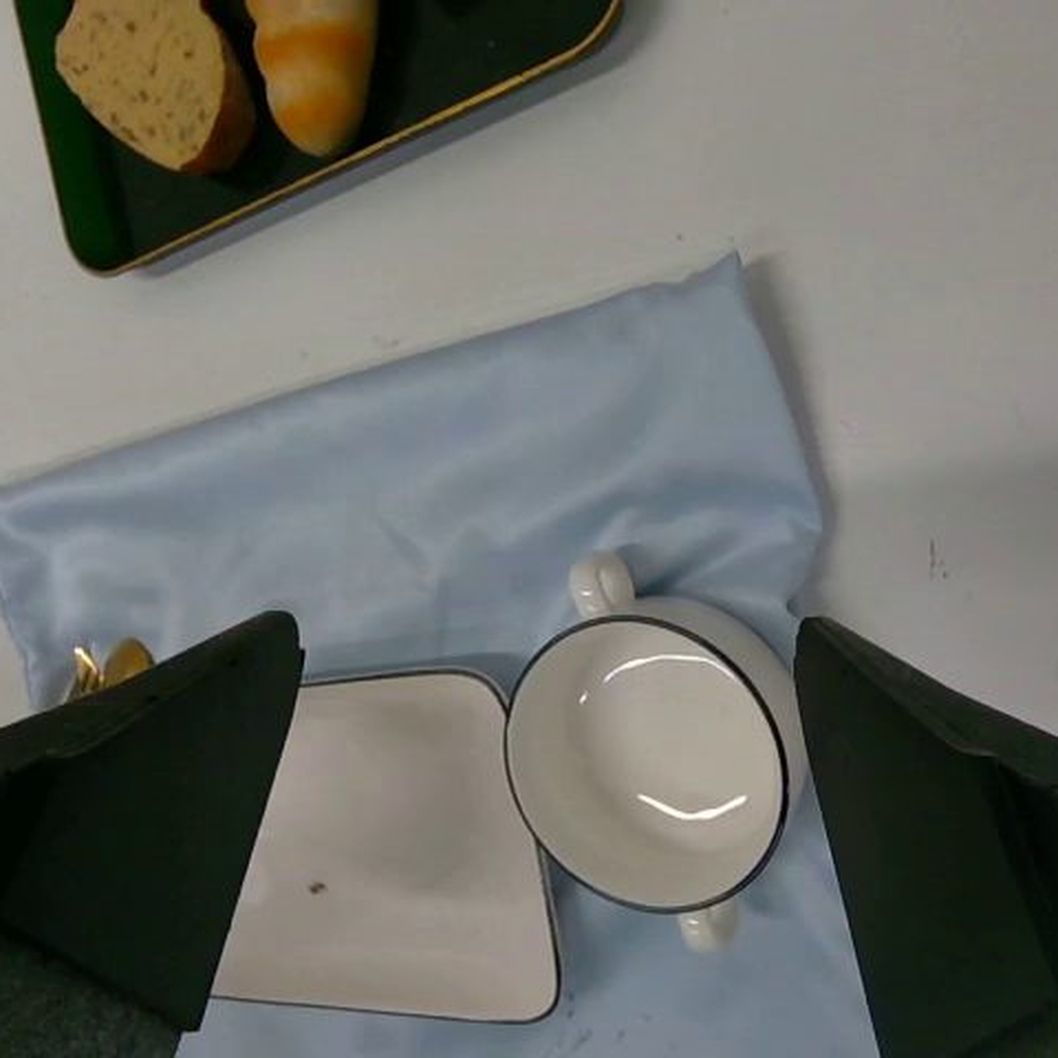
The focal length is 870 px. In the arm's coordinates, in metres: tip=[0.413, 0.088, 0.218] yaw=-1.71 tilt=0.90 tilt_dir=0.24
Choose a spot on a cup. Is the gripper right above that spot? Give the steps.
Cup: pixel (651, 759)
Going straight down, the gripper lands at: (776, 548)
Offset right in the picture ≈ -0.049 m
Offset up in the picture ≈ -0.087 m
Picture right, in the arm's axes = (cos(yaw), sin(yaw)) = (cos(-1.71), sin(-1.71)) = (-0.139, -0.990)
Picture up, in the arm's axes = (-sin(yaw), cos(yaw)) = (0.990, -0.139)
Move = offset right * picture right + offset up * picture up = -0.049 * (-0.139, -0.990) + (-0.087) * (0.990, -0.139) = (-0.079, 0.061) m
Target = tip + move = (0.413, 0.088) + (-0.079, 0.061) = (0.334, 0.149) m
Distance to move = sqrt((-0.079)^2 + 0.061^2) = 0.100 m
Lined up (within 0.02 m)? 0.100 >= 0.02, so no
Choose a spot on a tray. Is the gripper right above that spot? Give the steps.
Tray: pixel (104, 219)
Going straight down, the gripper lands at: (776, 548)
Offset right in the picture ≈ -0.345 m
Offset up in the picture ≈ 0.157 m
Picture right, in the arm's axes = (cos(yaw), sin(yaw)) = (cos(-1.71), sin(-1.71)) = (-0.139, -0.990)
Picture up, in the arm's axes = (-sin(yaw), cos(yaw)) = (0.990, -0.139)
Move = offset right * picture right + offset up * picture up = -0.345 * (-0.139, -0.990) + 0.157 * (0.990, -0.139) = (0.203, 0.320) m
Target = tip + move = (0.413, 0.088) + (0.203, 0.320) = (0.616, 0.408) m
Distance to move = sqrt(0.203^2 + 0.320^2) = 0.379 m
Lined up (within 0.02 m)? 0.379 >= 0.02, so no
